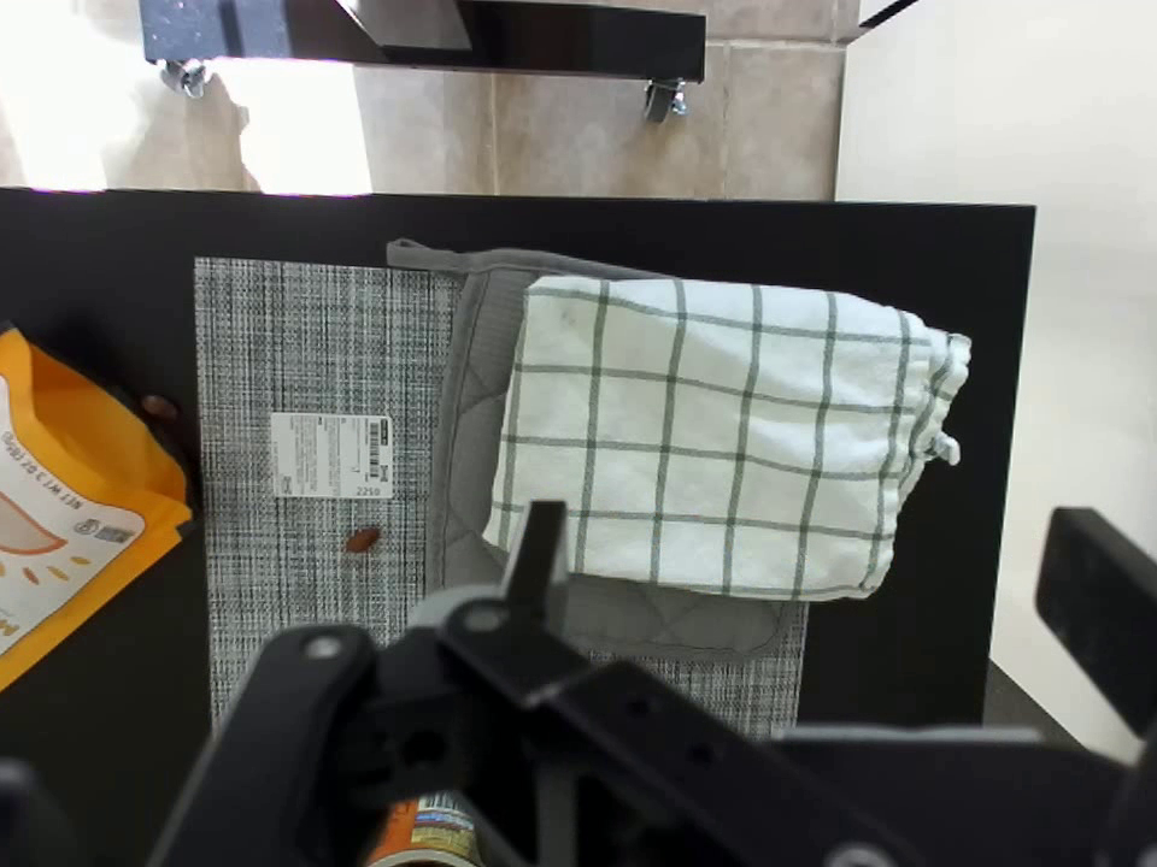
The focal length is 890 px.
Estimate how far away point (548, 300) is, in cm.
43.0
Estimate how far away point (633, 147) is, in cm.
126.6
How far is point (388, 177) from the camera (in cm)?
124.3
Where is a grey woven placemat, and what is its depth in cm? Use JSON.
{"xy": [323, 335], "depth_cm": 45.0}
